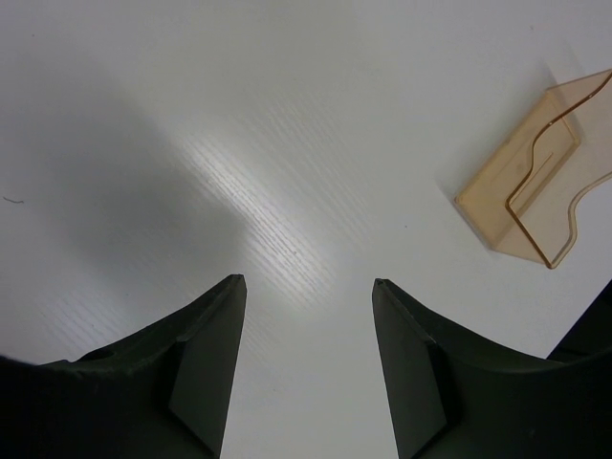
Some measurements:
1. How far does the camera sit from pixel x=355, y=48?
Approximately 29.1 centimeters.
2. Distance between pixel x=90, y=79 and pixel x=43, y=289 please
Approximately 13.9 centimeters.
3. So how far away from us is pixel x=108, y=245 in this picture?
Approximately 25.3 centimeters.
4. Tell me the distance from the viewpoint to pixel x=75, y=33.
Approximately 23.2 centimeters.
5. Give me the depth of pixel x=90, y=79.
Approximately 23.7 centimeters.
6. Which is closest to the camera between pixel x=402, y=316 and pixel x=43, y=289?
Pixel x=402, y=316.
7. how far pixel x=434, y=200 from pixel x=75, y=33
Approximately 29.1 centimeters.
8. Need depth of pixel x=434, y=200 from the camera.
Approximately 33.3 centimeters.
